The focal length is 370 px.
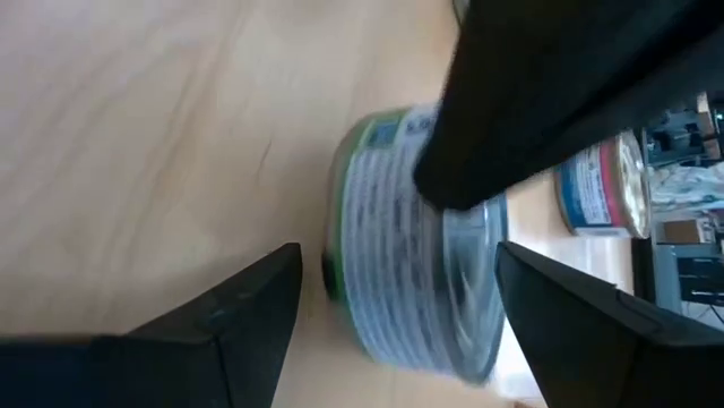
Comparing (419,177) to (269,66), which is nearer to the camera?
(419,177)

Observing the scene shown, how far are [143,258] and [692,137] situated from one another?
3.757 metres

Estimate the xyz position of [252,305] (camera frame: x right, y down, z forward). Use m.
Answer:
(-0.021, 0.020, 0.072)

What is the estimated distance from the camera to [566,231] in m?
0.287

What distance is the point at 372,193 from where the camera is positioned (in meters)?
0.099

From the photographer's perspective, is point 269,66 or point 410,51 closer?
point 269,66

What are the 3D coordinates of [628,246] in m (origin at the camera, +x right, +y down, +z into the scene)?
(0.312, 0.050, 0.421)

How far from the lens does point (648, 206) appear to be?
0.965 feet

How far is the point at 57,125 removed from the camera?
0.079m

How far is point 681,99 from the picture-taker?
61 mm

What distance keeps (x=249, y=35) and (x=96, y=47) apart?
0.043 metres

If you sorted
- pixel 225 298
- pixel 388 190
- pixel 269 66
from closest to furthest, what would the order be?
pixel 225 298 → pixel 388 190 → pixel 269 66

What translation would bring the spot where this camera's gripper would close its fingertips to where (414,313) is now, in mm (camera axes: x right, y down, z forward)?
(4, 10, -14)

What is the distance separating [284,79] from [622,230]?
10.39 inches

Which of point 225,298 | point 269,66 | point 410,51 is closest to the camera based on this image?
point 225,298

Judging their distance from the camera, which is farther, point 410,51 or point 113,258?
point 410,51

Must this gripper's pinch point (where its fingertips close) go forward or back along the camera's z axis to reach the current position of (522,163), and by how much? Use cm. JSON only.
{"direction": "back", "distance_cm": 3.9}

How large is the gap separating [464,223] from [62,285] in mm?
94

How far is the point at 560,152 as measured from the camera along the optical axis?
69mm

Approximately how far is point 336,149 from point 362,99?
28 millimetres

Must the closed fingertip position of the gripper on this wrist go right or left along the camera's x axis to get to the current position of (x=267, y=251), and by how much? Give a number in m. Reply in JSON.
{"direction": "left", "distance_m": 0.038}

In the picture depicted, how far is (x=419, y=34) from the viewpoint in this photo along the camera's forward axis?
18.3 cm

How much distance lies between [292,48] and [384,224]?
0.073 metres

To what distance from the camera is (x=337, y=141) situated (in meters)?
0.136

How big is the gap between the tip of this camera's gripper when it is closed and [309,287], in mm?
29

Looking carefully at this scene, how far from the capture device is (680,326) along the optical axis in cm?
6.0

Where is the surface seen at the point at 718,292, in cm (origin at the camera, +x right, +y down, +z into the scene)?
(218.4, 54.2, 221.4)
